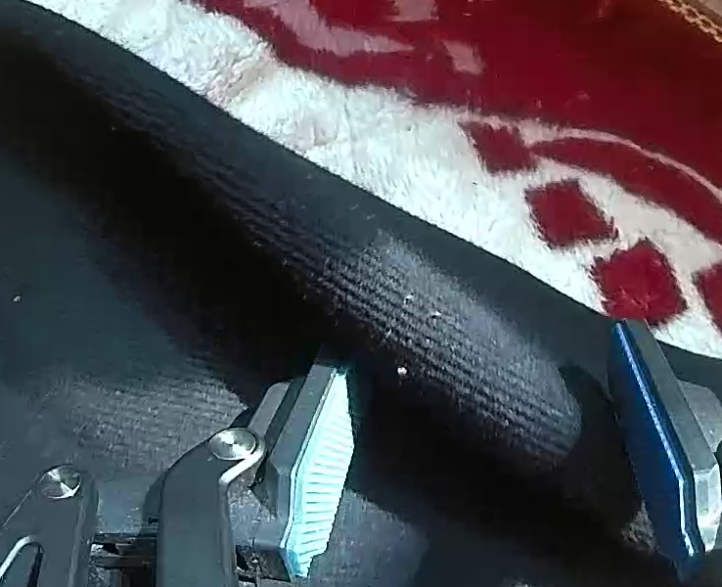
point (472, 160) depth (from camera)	163 millimetres
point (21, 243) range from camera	119 millimetres
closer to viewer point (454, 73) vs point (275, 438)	point (275, 438)
